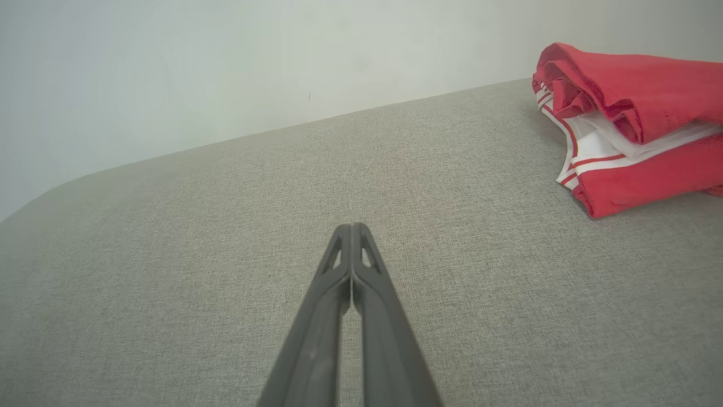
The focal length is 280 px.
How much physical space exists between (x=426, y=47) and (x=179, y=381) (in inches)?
24.87

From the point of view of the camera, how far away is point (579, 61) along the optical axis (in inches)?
9.01

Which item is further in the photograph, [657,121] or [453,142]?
[453,142]

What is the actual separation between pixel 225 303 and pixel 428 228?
0.530ft

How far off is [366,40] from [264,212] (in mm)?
452

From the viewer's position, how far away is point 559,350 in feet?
0.47

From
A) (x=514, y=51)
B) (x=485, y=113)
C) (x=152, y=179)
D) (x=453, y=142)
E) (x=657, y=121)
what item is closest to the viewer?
(x=657, y=121)

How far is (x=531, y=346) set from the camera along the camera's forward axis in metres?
0.15

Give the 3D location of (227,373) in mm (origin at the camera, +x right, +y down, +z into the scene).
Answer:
(-83, 92, 169)

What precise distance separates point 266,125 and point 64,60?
1.406ft

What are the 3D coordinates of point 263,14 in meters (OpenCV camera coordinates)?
(-0.185, -0.393, 0.510)

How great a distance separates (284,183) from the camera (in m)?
0.29

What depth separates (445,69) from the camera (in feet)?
1.86

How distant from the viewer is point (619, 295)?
15.4 centimetres

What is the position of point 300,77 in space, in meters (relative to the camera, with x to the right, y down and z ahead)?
(-0.130, -0.307, 0.578)

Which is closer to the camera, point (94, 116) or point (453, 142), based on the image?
point (453, 142)

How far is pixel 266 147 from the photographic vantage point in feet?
1.29

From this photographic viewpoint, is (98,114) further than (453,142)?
Yes

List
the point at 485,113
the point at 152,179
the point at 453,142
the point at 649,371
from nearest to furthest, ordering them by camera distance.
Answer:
the point at 649,371 < the point at 453,142 < the point at 485,113 < the point at 152,179

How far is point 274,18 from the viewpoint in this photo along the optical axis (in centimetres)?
51.4

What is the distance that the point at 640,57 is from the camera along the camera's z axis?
235 mm

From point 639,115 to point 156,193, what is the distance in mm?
465

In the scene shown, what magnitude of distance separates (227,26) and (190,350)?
58.9 cm
